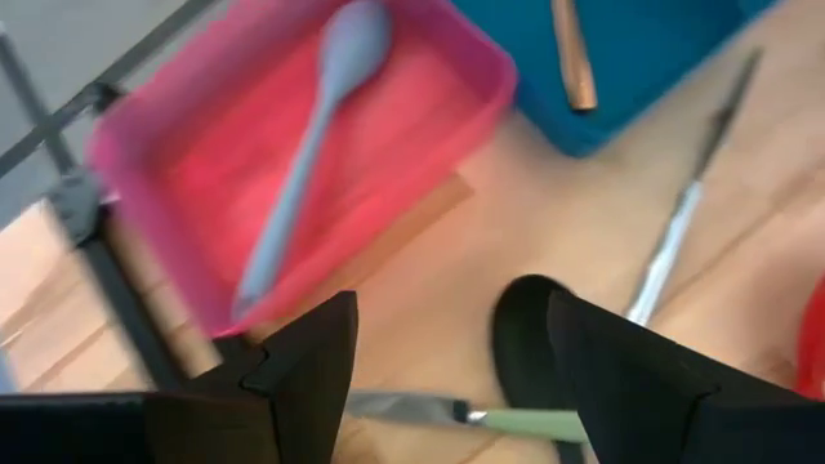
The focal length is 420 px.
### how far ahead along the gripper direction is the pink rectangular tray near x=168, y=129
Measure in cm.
Around 25.0 centimeters.

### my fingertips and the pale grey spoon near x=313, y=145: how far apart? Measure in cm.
Around 24.0 centimeters.

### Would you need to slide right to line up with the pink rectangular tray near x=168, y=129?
Nope.

